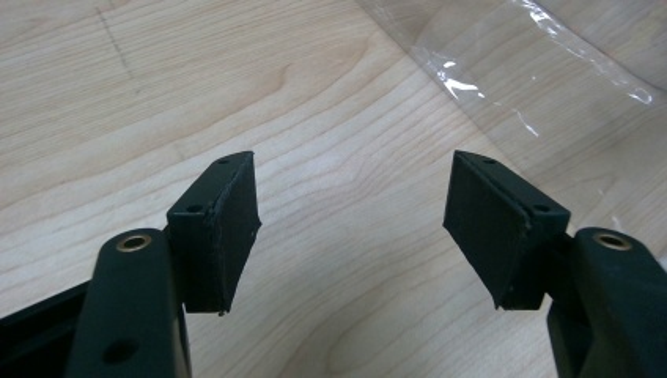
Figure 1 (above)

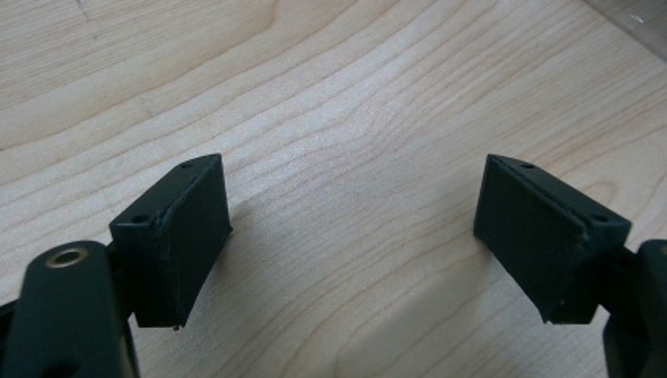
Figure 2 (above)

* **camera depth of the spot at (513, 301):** 3.8 inches.
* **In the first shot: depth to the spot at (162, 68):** 6.9 inches.
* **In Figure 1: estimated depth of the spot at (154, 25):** 7.4 inches.
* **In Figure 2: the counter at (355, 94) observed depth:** 5.0 inches.
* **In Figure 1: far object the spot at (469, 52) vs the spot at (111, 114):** The spot at (469, 52).
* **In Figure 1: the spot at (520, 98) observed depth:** 7.2 inches.
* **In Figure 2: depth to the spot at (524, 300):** 3.8 inches.
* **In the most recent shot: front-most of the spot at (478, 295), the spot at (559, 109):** The spot at (478, 295).
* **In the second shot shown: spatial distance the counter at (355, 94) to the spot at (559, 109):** 3.0 inches.
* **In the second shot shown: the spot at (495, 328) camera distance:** 3.7 inches.
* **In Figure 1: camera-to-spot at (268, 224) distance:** 5.4 inches.
